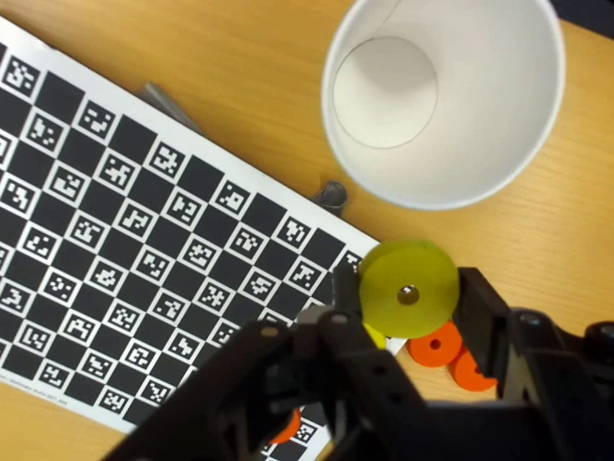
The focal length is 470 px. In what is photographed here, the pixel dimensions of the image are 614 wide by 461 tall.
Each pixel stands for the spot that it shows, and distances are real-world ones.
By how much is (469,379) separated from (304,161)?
185mm

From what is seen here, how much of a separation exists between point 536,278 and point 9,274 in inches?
12.88

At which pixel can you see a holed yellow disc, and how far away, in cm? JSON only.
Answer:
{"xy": [391, 287], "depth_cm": 16.2}

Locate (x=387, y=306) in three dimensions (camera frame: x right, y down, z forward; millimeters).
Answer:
(28, 27, 165)

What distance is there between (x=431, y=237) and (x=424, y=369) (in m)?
0.096

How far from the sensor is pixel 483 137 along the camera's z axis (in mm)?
214

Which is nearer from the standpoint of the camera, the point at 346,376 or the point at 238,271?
the point at 346,376

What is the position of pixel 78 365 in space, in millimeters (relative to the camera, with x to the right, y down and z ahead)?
(-143, 85, 299)

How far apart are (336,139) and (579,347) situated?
0.335 feet

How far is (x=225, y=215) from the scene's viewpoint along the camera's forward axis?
10.54 inches

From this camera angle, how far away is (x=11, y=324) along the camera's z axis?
28.9cm

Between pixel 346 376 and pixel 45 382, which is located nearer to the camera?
pixel 346 376

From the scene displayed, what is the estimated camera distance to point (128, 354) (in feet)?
0.975

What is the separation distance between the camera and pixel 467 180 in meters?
0.198

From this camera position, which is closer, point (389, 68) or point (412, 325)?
point (412, 325)

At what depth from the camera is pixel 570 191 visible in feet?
0.959

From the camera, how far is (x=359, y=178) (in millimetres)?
174

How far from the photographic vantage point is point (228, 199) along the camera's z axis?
26.4cm
